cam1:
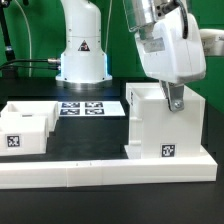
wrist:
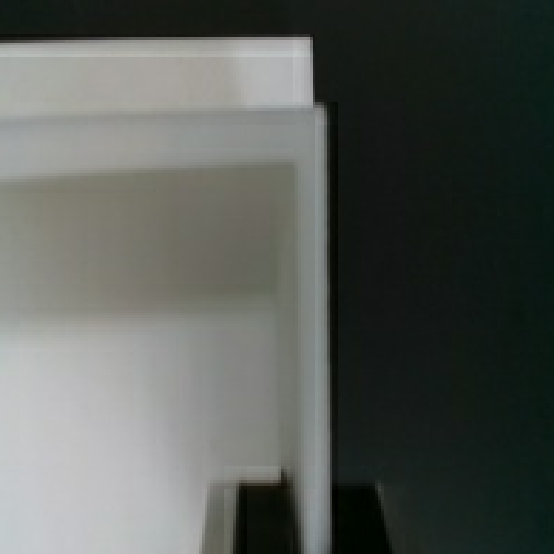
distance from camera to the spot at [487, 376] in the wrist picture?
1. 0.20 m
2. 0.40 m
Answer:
1
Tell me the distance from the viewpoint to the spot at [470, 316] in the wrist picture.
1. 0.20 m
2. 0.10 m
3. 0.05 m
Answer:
1
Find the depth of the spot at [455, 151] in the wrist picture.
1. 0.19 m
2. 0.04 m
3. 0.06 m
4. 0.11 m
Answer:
1
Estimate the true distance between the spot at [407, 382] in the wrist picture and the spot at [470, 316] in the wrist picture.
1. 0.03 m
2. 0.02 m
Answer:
1
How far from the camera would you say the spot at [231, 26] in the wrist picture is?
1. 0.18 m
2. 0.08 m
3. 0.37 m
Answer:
1
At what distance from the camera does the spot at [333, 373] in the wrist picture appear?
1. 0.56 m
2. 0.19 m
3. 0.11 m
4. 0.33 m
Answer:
2
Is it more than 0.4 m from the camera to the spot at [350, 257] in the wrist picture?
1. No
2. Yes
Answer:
1
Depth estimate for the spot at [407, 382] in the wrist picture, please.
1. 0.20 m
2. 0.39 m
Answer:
1
